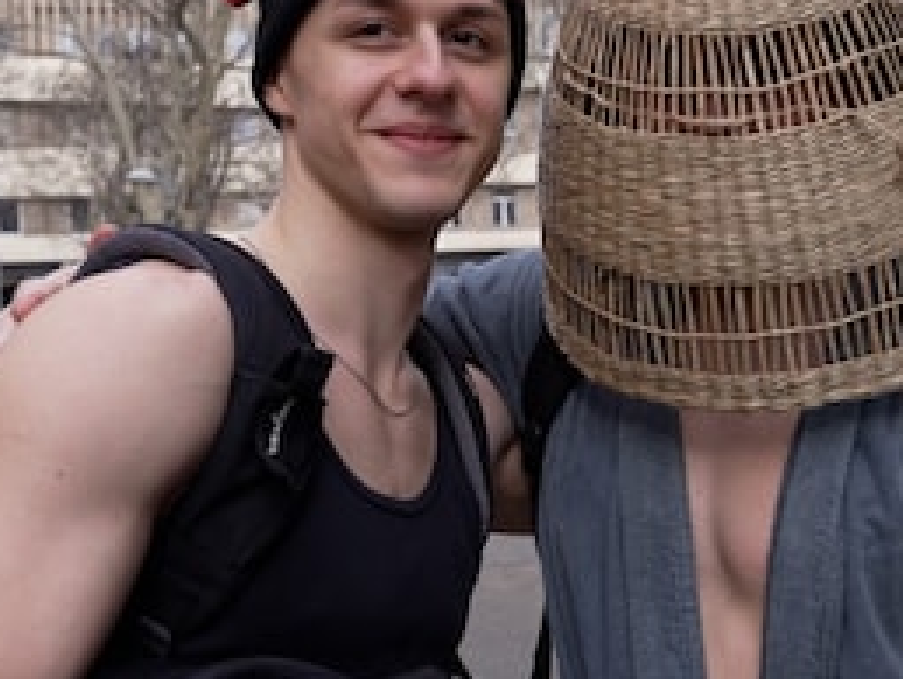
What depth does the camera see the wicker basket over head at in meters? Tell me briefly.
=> 1.26 metres, roughly.
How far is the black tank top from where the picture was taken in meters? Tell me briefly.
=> I'd estimate 1.25 metres.
